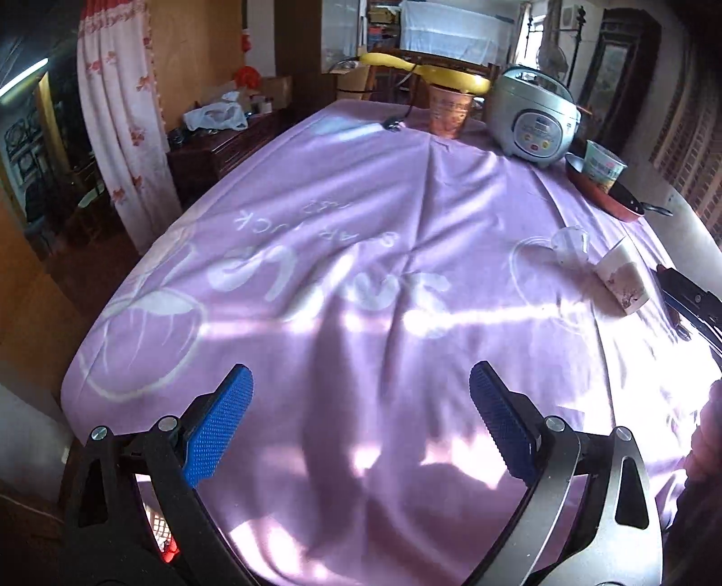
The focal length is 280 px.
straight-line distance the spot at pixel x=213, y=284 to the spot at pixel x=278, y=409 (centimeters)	13.2
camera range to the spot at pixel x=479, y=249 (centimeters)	28.3
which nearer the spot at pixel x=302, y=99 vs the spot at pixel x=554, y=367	spot at pixel x=554, y=367
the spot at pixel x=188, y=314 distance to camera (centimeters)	20.9
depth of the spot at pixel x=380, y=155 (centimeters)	42.0
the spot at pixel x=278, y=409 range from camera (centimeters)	16.9
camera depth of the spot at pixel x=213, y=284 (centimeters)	23.0
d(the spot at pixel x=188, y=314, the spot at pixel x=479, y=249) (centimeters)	29.8
